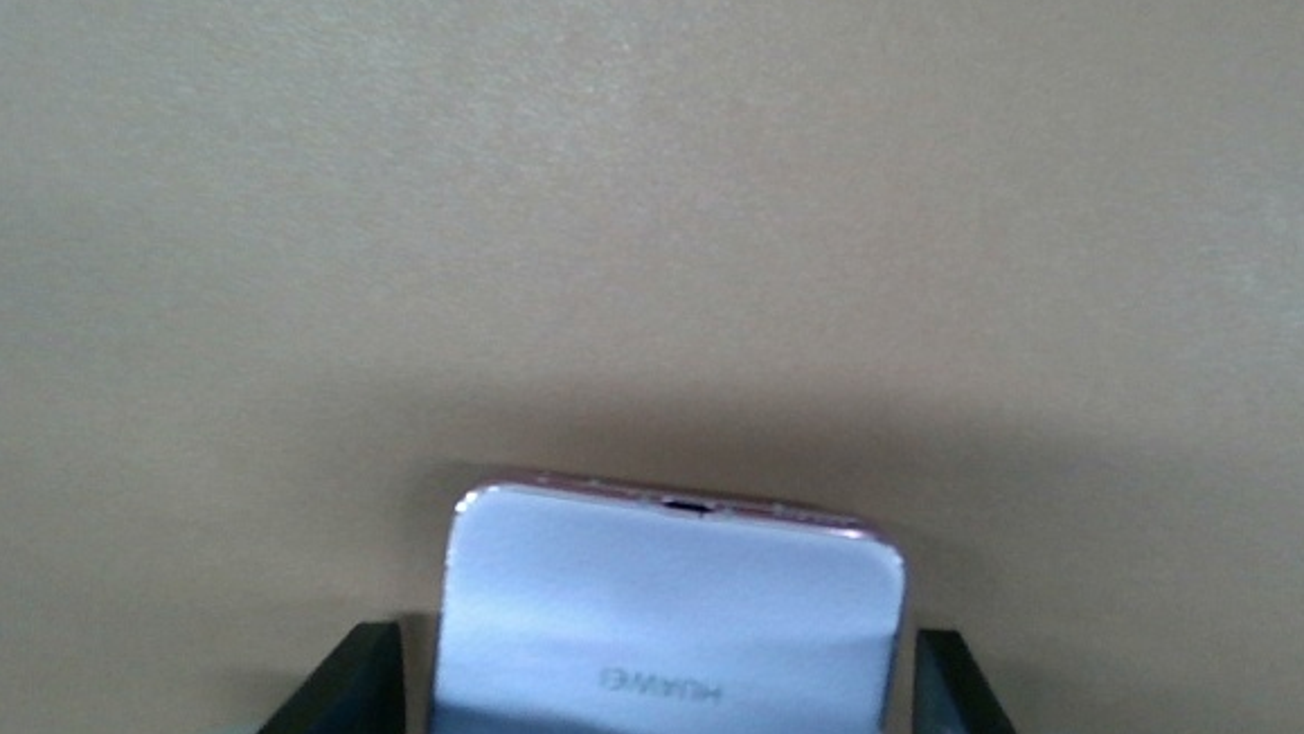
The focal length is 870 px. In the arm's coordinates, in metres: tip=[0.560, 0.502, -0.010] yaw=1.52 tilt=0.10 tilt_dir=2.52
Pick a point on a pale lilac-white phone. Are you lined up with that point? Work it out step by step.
Pale lilac-white phone: pixel (661, 678)
Where the gripper would land: (666, 648)
Gap right in the image ≈ -0.001 m
Gap up in the image ≈ 0.005 m (measured parallel to the ground, though from here the point appears below the landing spot)
Image right, in the arm's axes = (cos(yaw), sin(yaw)) = (cos(1.52), sin(1.52)) = (0.051, 0.999)
Image up, in the arm's axes = (-sin(yaw), cos(yaw)) = (-0.999, 0.051)
Move = gap right × image right + gap up × image up = -0.001 × (0.051, 0.999) + 0.005 × (-0.999, 0.051) = (-0.005, -0.001) m
Goal = tip + move = (0.560, 0.502) + (-0.005, -0.001) = (0.555, 0.501) m
Distance to move = √((-0.005)² + (-0.001)²) = 0.005 m
Lined up (within 0.02 m)? 0.005 < 0.02, so yes
